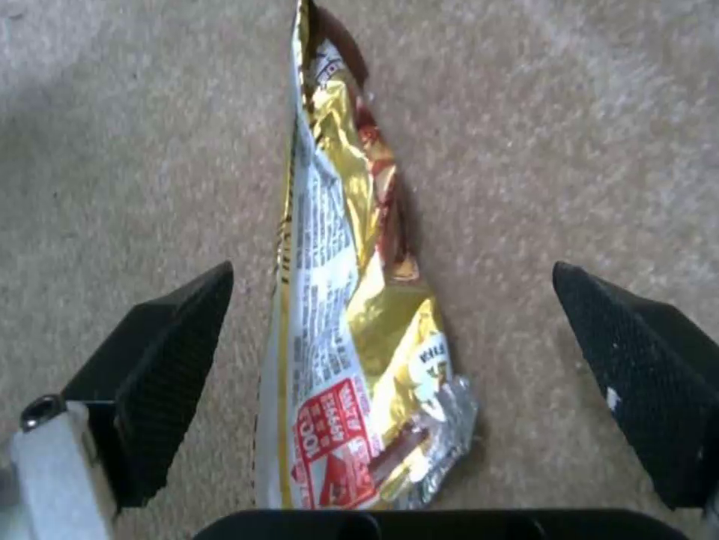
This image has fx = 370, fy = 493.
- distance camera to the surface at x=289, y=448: 14.0 cm
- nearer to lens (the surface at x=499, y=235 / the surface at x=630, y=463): the surface at x=630, y=463
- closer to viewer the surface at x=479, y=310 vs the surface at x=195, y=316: the surface at x=195, y=316
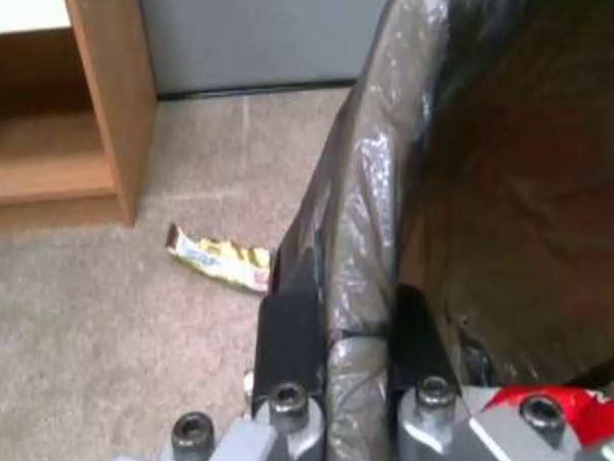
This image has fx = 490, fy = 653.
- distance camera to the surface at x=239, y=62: 114.7 cm
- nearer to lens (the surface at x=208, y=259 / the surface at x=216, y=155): the surface at x=208, y=259
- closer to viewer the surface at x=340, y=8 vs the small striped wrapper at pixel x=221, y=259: the small striped wrapper at pixel x=221, y=259
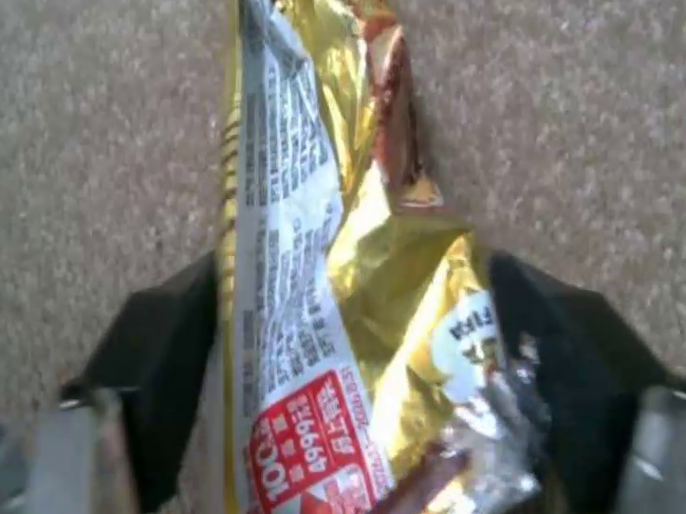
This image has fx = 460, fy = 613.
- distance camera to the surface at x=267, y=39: 12.8 cm
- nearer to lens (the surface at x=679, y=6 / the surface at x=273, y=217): the surface at x=273, y=217
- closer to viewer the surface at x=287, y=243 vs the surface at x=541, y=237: the surface at x=287, y=243
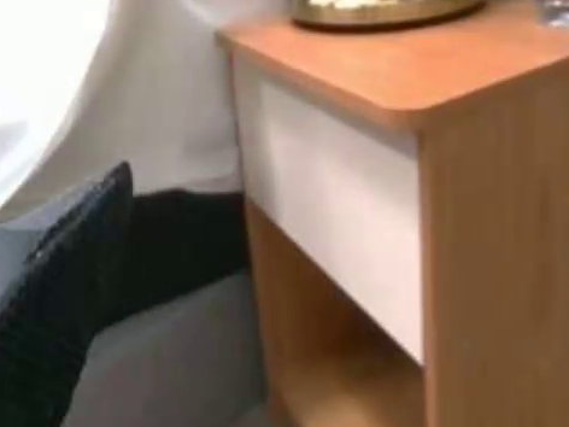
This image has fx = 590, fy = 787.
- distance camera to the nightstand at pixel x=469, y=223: 43.5 cm
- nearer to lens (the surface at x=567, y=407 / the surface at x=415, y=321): the surface at x=415, y=321
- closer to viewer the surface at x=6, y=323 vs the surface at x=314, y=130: the surface at x=6, y=323
